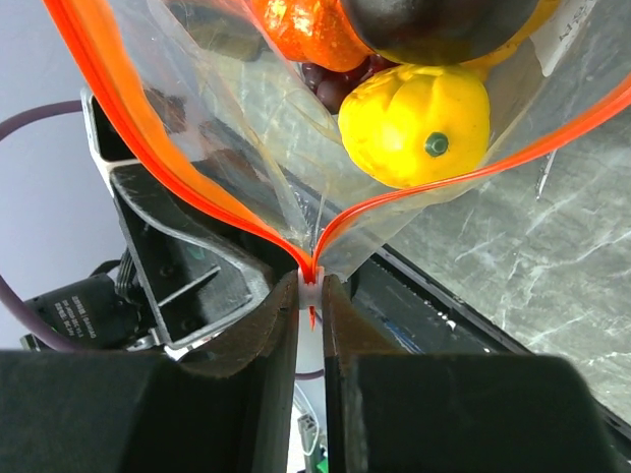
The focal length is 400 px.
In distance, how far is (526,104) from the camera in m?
0.200

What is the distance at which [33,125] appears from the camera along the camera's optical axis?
512 mm

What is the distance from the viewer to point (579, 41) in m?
0.172

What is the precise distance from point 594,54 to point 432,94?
8.6 cm

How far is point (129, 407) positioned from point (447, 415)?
0.99 inches

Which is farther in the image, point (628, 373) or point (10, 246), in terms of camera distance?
point (10, 246)

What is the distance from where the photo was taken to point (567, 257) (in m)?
0.217

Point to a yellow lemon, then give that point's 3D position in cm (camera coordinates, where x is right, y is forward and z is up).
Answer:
[414,123], at (3.7, 14.7, 4.2)

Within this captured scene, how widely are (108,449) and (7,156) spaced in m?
0.623

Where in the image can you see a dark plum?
(429, 15)

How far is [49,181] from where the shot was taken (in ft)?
1.818

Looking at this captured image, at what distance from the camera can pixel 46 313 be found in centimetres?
24.2

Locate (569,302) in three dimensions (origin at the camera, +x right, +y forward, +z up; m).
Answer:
(0.147, 0.226, -0.038)

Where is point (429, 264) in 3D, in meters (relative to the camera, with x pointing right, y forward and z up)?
(0.092, 0.318, -0.023)

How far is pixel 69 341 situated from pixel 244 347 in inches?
8.10

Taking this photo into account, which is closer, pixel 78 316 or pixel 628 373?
pixel 628 373

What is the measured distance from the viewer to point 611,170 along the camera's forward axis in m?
0.182

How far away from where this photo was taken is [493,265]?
264mm

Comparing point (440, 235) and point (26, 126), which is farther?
point (26, 126)
